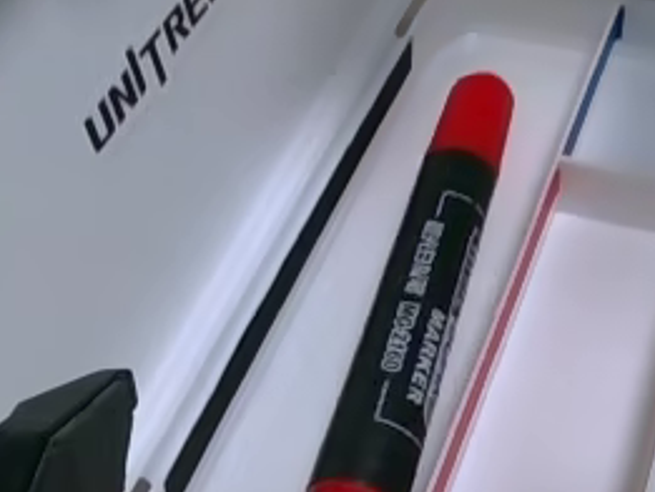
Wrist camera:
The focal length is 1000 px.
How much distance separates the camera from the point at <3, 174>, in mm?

160 millimeters

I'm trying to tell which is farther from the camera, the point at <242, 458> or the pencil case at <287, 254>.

the pencil case at <287, 254>

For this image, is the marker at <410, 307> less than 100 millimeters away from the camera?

no

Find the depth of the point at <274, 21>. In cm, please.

22.3 centimeters

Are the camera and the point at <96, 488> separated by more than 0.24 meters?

no

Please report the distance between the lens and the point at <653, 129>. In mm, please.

245 millimeters

